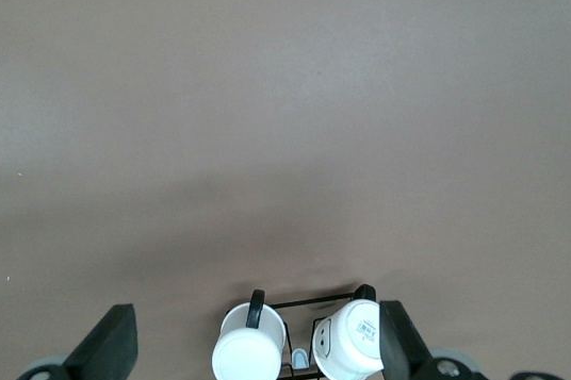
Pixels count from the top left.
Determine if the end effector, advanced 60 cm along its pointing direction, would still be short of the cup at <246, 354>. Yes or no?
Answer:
no
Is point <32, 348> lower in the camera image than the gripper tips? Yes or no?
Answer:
yes
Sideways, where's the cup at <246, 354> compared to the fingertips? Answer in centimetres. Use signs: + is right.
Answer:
-3.6
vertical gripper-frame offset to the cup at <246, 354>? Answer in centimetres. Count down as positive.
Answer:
+22.5
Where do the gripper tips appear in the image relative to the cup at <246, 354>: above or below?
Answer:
above
